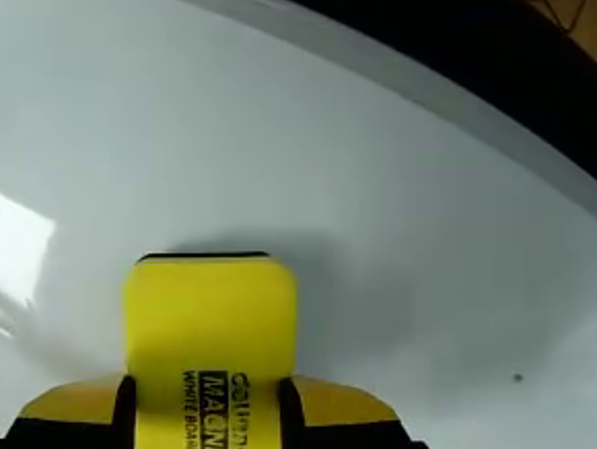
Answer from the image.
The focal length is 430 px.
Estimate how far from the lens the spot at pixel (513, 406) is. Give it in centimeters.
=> About 18 cm from the camera.
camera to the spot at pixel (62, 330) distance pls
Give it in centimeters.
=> Roughly 14 cm.
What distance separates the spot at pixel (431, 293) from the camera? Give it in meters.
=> 0.17 m or so.
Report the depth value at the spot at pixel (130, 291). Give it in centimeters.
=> About 11 cm from the camera.
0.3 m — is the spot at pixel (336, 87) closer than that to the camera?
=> Yes.
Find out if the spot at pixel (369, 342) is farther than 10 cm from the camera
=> Yes.
